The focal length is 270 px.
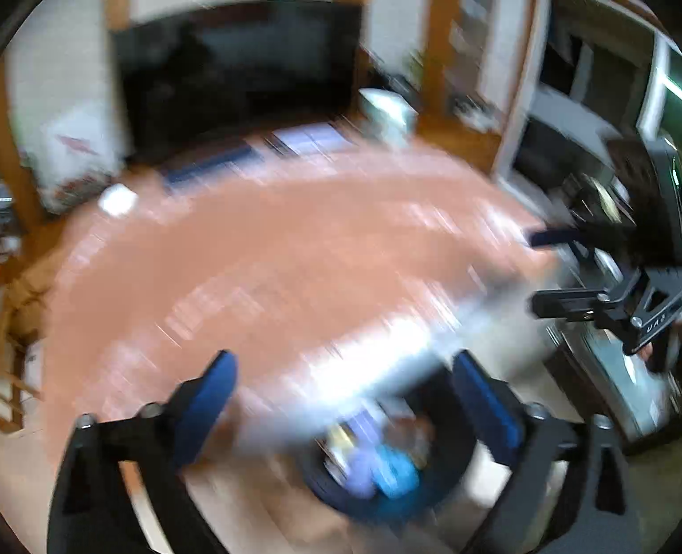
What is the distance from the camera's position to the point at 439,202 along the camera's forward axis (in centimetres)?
36.4

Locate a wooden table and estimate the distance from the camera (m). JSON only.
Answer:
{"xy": [279, 259], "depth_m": 0.271}

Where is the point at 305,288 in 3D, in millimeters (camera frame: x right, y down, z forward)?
(-33, 11, 248)

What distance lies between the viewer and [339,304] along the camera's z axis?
0.238 meters

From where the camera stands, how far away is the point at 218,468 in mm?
140

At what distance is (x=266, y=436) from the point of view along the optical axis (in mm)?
145

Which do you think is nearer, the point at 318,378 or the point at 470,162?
the point at 318,378

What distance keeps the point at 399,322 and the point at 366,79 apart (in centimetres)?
172.5

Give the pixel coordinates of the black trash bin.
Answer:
(452, 441)

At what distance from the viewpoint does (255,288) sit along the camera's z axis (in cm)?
24.5

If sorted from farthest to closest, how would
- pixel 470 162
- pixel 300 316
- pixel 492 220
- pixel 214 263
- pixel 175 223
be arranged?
pixel 470 162 > pixel 492 220 > pixel 175 223 > pixel 214 263 > pixel 300 316

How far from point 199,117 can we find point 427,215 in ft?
3.948

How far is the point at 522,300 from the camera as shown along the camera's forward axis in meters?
0.254

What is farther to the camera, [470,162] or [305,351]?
[470,162]

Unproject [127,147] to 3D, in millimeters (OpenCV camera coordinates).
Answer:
(-1219, -745, 1062)

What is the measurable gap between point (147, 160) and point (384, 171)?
119.6 centimetres

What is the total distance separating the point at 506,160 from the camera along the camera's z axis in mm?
2082

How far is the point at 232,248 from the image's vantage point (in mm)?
279

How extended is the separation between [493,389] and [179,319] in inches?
9.53

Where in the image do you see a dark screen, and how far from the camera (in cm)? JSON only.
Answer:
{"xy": [239, 68], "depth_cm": 91.2}
